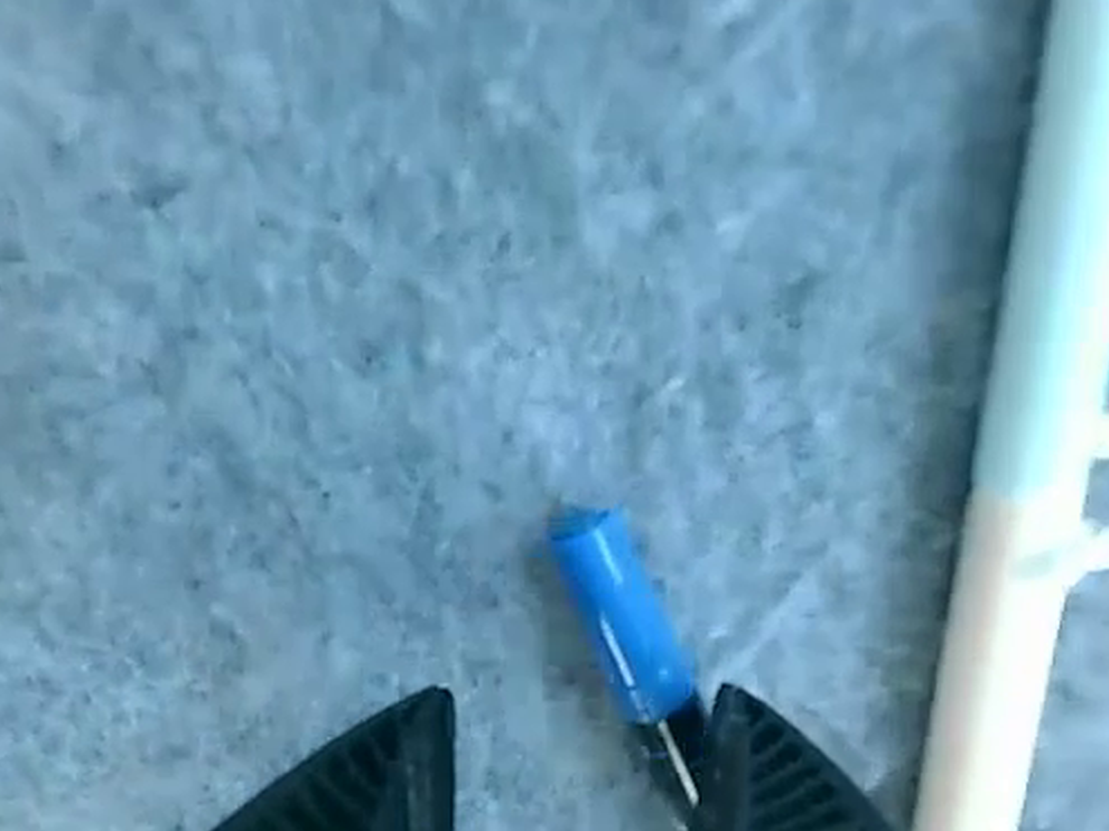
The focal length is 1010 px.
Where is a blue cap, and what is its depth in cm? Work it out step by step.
Position in the image: (644, 657)
Edge pixels: (577, 508), (668, 715)
Apparent span = sqrt((668 - 577)^2 + (715 - 508)^2) = 226 px
True span: about 2.7 cm
Distance from the camera = focal length * true span / apparent span = 1010 * 2.7 / 226 = 12.1 cm
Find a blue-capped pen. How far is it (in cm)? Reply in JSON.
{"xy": [623, 612], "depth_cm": 11.7}
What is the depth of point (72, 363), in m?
0.12
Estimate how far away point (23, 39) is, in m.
0.10
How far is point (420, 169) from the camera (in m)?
0.11
